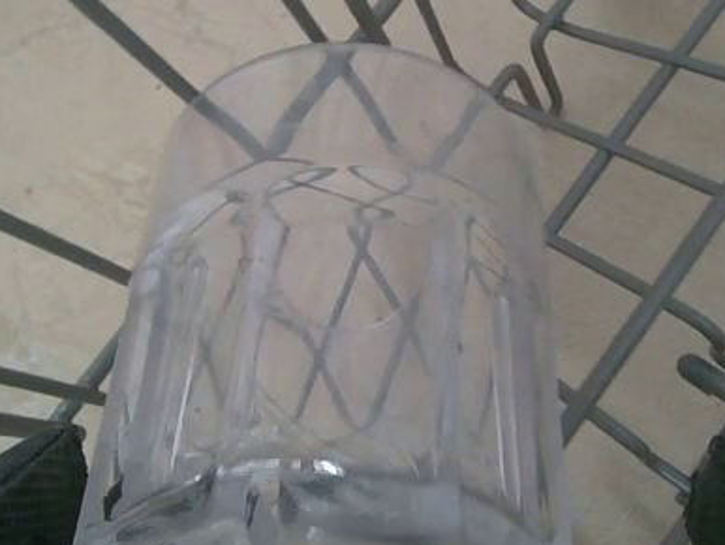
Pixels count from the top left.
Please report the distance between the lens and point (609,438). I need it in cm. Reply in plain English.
Point (609,438) has a depth from the camera of 20.8 centimetres.
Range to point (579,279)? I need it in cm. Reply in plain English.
The picture puts point (579,279) at a depth of 22.5 centimetres.
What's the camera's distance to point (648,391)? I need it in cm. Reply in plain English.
The camera is separated from point (648,391) by 20.8 centimetres.
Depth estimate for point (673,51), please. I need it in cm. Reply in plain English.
Looking through the camera, point (673,51) is about 22.6 centimetres away.
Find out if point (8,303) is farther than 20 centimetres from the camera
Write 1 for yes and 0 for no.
1
